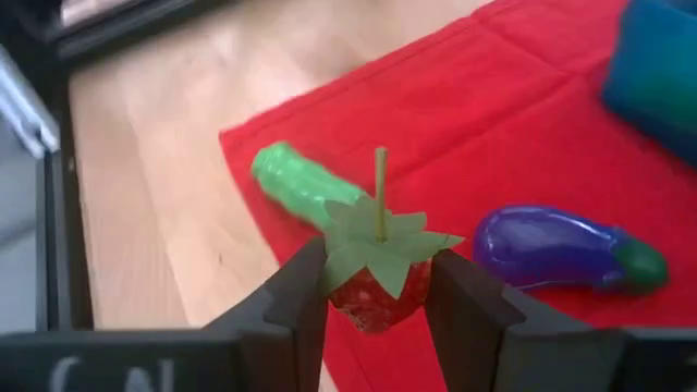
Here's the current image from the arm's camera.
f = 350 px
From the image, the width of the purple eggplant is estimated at 3.1 cm.
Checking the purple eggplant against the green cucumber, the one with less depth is the purple eggplant.
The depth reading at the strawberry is 8.7 cm.
